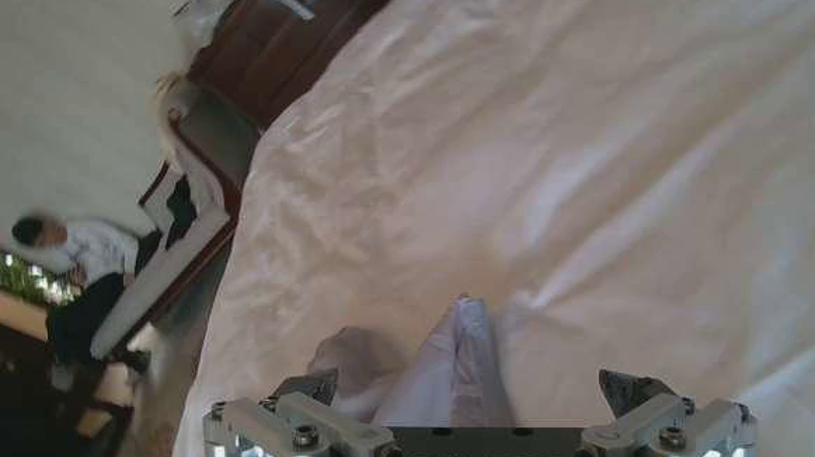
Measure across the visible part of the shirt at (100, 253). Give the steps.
Physical span: about 38.3 cm
Endpoints: (100, 222), (100, 276)
Span in the image = 276 - 222 = 54 px
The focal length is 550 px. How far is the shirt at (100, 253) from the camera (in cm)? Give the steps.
Depth = focal length * physical span / span in the image = 550 * 38.3 / 54 = 390.1 cm
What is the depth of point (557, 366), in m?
0.409
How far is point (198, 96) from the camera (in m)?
2.929
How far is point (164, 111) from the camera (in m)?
2.765
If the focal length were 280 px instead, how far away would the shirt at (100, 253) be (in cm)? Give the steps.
Depth = focal length * physical span / span in the image = 280 * 38.3 / 54 = 198.6 cm
